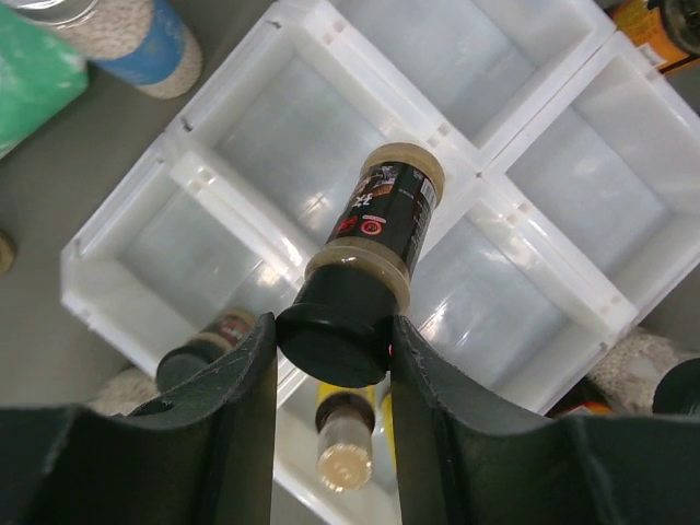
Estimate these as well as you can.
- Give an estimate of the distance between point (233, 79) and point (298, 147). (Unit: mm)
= 69
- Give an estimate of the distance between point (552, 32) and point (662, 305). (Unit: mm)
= 244
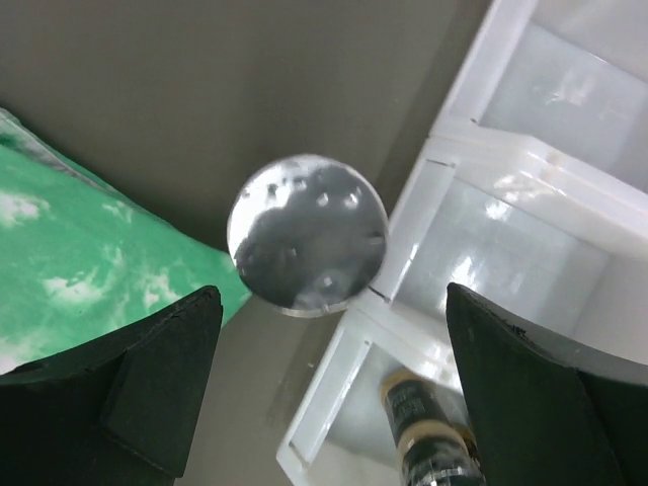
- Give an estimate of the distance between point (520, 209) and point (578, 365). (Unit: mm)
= 234
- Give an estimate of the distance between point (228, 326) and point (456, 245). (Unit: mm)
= 177
